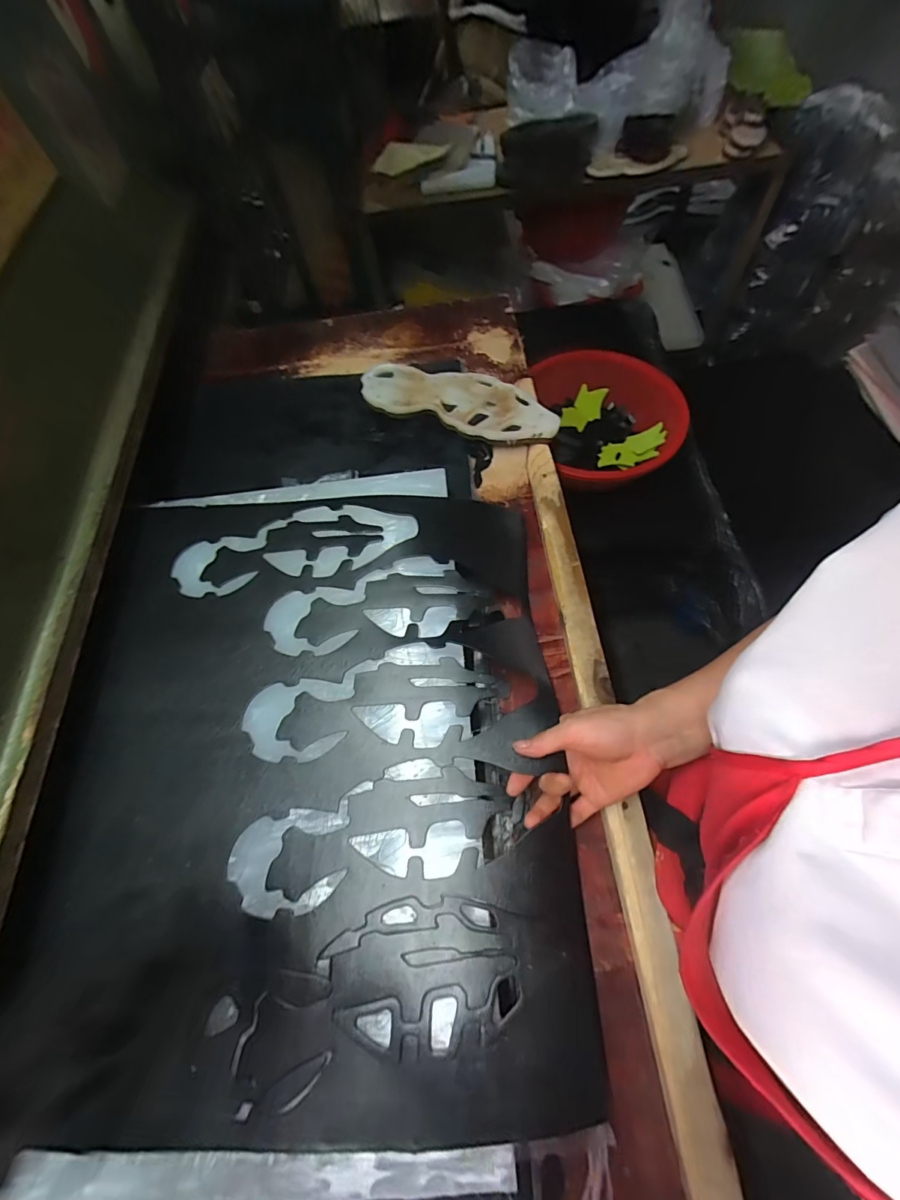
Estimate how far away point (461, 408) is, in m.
0.608
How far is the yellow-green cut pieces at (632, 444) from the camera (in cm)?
109.9
